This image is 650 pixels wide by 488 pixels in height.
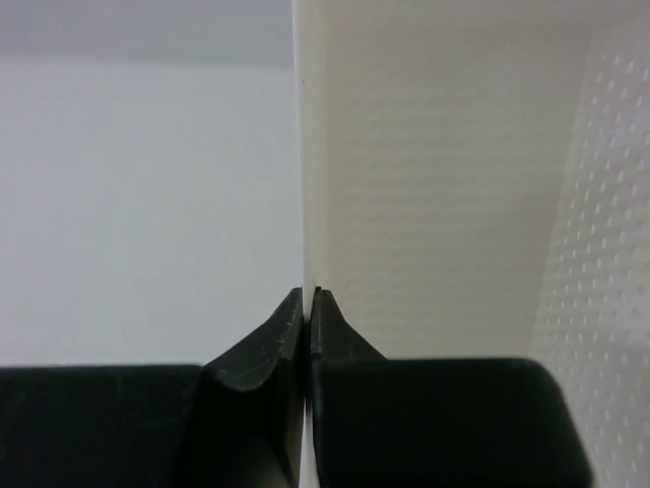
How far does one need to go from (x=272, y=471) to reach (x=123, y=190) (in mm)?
525

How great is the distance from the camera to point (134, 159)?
0.507 m

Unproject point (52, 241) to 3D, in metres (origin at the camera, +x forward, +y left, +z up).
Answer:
(0.510, 0.358, 0.004)

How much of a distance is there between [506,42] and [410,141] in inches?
2.68

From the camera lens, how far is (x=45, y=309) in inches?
20.65

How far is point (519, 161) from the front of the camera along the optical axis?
0.220 meters

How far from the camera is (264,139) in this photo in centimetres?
51.8

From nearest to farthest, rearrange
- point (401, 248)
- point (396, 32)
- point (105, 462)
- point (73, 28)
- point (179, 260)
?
point (105, 462), point (396, 32), point (401, 248), point (73, 28), point (179, 260)

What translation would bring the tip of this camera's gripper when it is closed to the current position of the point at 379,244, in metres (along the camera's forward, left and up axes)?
(0.081, -0.036, 0.019)

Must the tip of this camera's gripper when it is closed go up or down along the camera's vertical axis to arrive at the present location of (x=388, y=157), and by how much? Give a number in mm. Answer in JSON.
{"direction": "up", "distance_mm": 66}

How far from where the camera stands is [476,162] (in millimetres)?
220

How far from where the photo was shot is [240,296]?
1.851 ft

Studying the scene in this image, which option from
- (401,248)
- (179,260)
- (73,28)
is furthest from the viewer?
(179,260)

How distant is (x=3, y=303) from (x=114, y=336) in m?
0.142

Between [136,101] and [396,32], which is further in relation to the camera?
[136,101]

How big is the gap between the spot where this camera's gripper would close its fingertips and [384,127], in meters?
0.109

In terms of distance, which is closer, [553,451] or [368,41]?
[553,451]

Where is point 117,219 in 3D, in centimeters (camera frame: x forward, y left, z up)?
(52.2, 27.9, 3.4)

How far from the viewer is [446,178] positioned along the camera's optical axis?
22.2cm

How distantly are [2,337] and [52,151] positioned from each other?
0.850 ft

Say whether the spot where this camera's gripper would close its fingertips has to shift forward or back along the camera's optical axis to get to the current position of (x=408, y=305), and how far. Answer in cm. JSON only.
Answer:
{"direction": "forward", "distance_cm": 9.3}

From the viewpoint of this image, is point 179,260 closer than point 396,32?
No

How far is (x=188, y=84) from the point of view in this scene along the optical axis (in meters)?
0.490

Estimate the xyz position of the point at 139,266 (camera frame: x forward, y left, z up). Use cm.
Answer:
(54.1, 25.8, -3.0)

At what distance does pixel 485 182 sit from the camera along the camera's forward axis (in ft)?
0.732

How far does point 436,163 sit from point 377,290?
80mm

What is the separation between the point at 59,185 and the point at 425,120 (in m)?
0.479
